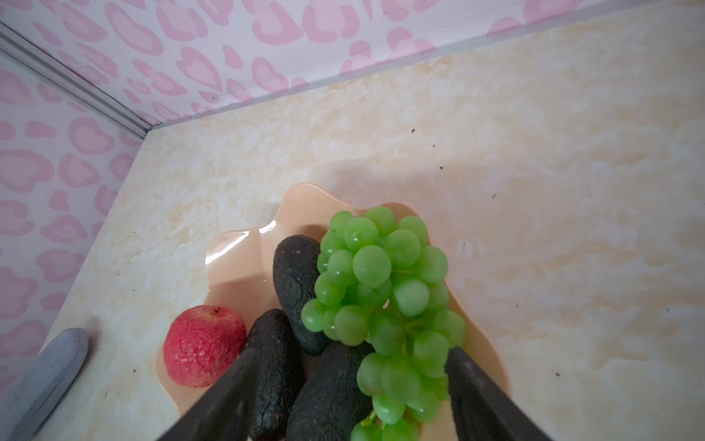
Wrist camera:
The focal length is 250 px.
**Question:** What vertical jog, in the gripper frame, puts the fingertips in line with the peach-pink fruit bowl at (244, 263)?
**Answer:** For the arm to point straight at the peach-pink fruit bowl at (244, 263), its up/down shift in the gripper's frame is 1.9 inches down.

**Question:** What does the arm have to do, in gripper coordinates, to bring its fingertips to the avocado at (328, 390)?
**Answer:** The fingertips will meet the avocado at (328, 390) after a gripper-frame move of 0.5 inches to the left, 3.0 inches down and 1.4 inches forward.

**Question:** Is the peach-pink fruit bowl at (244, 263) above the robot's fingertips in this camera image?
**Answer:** Yes.

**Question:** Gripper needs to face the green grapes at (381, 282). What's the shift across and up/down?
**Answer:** The offset is 0.6 inches to the right and 0.4 inches up.

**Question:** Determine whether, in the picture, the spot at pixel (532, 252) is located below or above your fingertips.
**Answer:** In the picture, the spot at pixel (532, 252) is above the fingertips.

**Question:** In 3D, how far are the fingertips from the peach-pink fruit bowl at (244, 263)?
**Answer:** About 6.6 inches straight-line.

